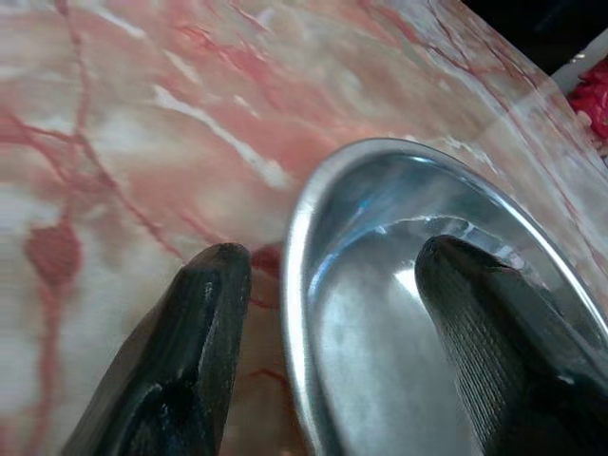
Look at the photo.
[request] Camera distance of the surface at x=568, y=129? Report lengths in millimetres.
[reply] Its depth is about 600 mm.
[request] What's the depth to the surface at x=200, y=309? Report lengths in millimetres.
[reply] Looks like 67 mm.
[request] How far is the surface at x=402, y=174 from me, looking through this camera? Report lengths in millimetres.
[reply] 164 mm or so.
